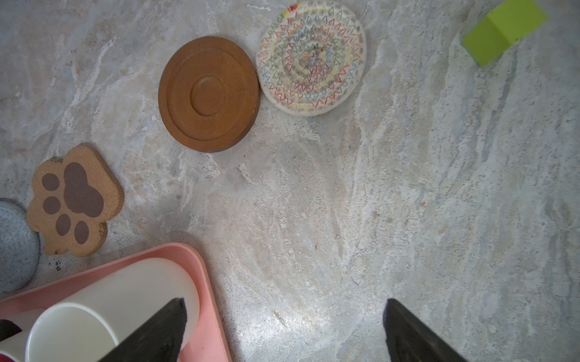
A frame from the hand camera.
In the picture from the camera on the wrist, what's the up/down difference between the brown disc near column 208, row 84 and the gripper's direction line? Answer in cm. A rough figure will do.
9 centimetres up
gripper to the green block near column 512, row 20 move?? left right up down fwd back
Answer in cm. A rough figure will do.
18 centimetres right, 13 centimetres up, 13 centimetres forward
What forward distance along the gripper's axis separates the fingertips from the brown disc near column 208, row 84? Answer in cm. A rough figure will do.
18 centimetres
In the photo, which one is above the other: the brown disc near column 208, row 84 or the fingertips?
the brown disc near column 208, row 84
